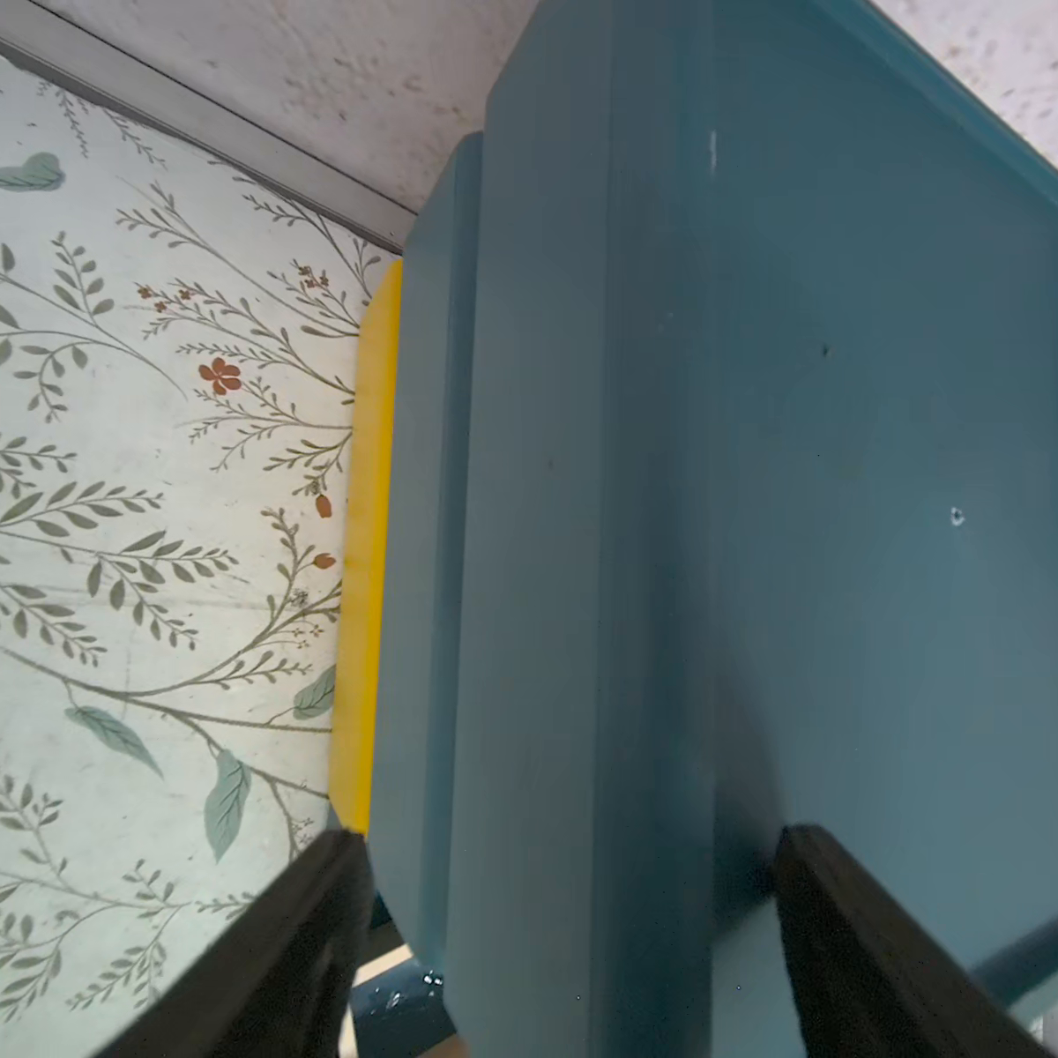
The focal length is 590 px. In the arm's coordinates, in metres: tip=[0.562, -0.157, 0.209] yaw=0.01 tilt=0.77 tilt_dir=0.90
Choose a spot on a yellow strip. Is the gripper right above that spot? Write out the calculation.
Yellow strip: at (365, 597)
Spot straight below the gripper: (586, 857)
Gap right in the picture ~ -0.007 m
Gap up in the picture ~ 0.038 m
Picture right, in the arm's axes = (cos(yaw), sin(yaw)) = (cos(0.01), sin(0.01)) = (1.000, 0.010)
Picture up, in the arm's axes = (-sin(yaw), cos(yaw)) = (-0.010, 1.000)
Move = gap right * picture right + gap up * picture up = -0.007 * (1.000, 0.010) + 0.038 * (-0.010, 1.000) = (-0.007, 0.038) m
New position = tip + move = (0.562, -0.157) + (-0.007, 0.038) = (0.555, -0.119) m
Distance to move = sqrt((-0.007)**2 + 0.038**2) = 0.039 m
Lined up (within 0.02 m)? 0.039 >= 0.02, so no
